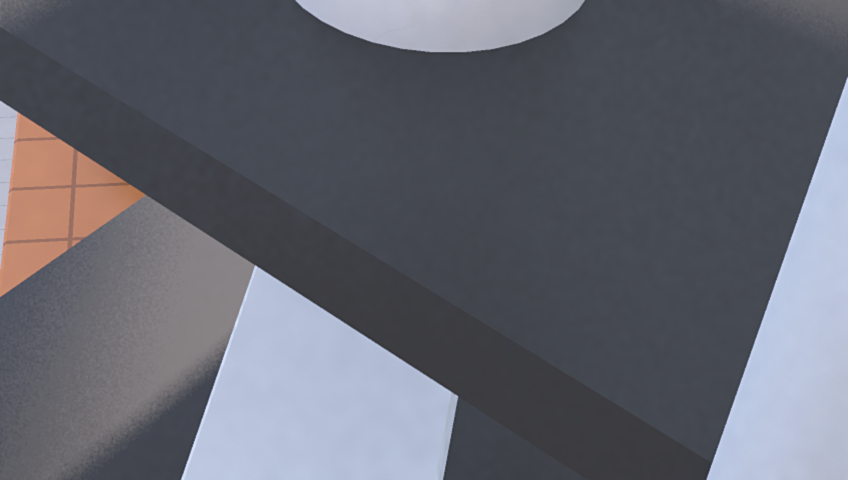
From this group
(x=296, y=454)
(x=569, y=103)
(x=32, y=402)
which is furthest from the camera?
(x=32, y=402)

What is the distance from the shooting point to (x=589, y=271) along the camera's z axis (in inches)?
7.52

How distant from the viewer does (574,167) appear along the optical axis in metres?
0.206

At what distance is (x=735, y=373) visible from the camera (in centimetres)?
17.9

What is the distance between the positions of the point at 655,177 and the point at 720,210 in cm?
1.1

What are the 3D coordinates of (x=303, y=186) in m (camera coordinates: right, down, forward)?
(-0.017, -0.008, 0.200)

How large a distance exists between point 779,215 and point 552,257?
3.6 cm

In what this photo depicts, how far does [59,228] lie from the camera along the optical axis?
2.273 ft

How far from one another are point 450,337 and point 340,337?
6.97 inches

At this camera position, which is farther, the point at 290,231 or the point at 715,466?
the point at 290,231

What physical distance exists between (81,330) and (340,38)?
0.204 m

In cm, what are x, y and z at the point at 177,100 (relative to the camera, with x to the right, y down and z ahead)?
(-3.8, -2.1, 21.2)

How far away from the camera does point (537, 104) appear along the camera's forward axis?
21.6 cm

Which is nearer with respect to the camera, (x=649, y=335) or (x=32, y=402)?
(x=649, y=335)

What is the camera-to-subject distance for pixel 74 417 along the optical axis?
37.9cm

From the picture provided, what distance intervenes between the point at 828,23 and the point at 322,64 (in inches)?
3.45

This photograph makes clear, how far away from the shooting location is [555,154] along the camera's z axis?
0.208m

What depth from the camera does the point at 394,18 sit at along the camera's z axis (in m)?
0.219

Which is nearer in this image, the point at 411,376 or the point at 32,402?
the point at 411,376

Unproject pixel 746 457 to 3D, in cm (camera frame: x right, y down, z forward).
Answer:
(3.6, 2.4, 15.3)

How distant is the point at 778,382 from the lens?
0.471 ft

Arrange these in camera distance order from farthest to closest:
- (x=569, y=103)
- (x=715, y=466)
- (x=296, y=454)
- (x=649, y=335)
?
1. (x=296, y=454)
2. (x=569, y=103)
3. (x=649, y=335)
4. (x=715, y=466)

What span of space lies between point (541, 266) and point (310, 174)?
0.037 metres
